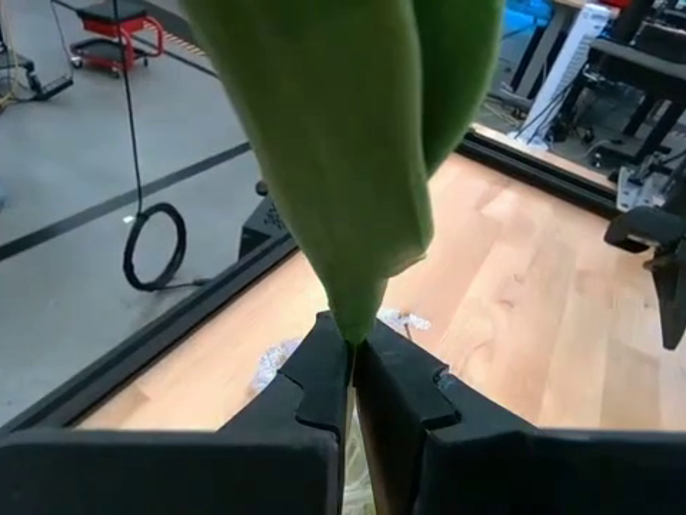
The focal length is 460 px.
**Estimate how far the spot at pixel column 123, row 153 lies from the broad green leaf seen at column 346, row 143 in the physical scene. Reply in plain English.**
Straight-line distance, the broad green leaf seen at column 346, row 143 to the spot at pixel column 123, row 153: 236cm.

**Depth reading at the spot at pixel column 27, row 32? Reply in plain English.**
The camera sees the spot at pixel column 27, row 32 at a depth of 285cm.

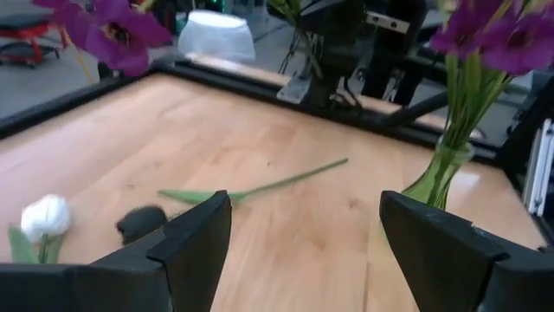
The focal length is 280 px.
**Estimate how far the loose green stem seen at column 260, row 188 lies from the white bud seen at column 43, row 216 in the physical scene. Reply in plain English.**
Straight-line distance, the white bud seen at column 43, row 216 to the loose green stem seen at column 260, row 188: 22cm.

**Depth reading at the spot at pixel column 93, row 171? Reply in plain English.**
The camera sees the spot at pixel column 93, row 171 at a depth of 35cm.

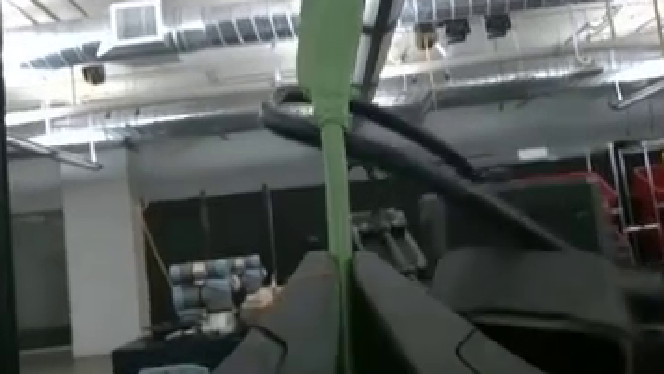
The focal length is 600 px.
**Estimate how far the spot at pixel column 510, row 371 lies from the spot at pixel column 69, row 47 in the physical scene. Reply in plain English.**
Straight-line distance, the spot at pixel column 69, row 47 to the spot at pixel column 510, row 371: 443cm.

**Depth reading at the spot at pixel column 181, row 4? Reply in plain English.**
The camera sees the spot at pixel column 181, row 4 at a depth of 402cm.

